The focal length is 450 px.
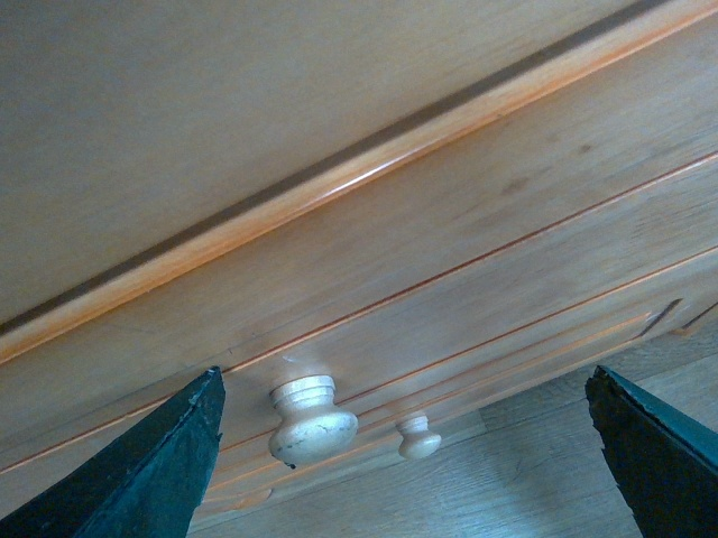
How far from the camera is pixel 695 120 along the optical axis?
0.223 feet

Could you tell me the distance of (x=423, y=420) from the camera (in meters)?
0.25

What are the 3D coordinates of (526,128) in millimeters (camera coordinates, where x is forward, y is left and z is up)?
(60, -23, 20)

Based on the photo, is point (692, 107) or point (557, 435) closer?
point (692, 107)

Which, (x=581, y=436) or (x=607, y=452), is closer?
(x=607, y=452)

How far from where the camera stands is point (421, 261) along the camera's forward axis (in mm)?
80

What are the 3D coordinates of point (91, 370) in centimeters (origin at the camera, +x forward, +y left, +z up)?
(8.2, 5.0, -1.8)

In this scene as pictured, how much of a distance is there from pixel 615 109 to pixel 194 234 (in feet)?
0.20

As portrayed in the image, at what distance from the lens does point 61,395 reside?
0.09 metres

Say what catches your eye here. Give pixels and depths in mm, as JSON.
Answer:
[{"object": "knob", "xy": [310, 417], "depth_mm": 113}]

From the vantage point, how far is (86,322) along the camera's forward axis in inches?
2.74

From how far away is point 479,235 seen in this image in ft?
0.26

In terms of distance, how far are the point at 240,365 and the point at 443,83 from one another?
7.4 cm

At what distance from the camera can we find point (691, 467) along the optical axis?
71 mm

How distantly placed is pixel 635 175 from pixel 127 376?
0.10 meters

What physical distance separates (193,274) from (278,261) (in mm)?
13

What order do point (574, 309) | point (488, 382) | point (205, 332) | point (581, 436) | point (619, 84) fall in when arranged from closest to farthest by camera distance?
point (619, 84) → point (205, 332) → point (574, 309) → point (488, 382) → point (581, 436)

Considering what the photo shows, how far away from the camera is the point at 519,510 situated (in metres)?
0.38
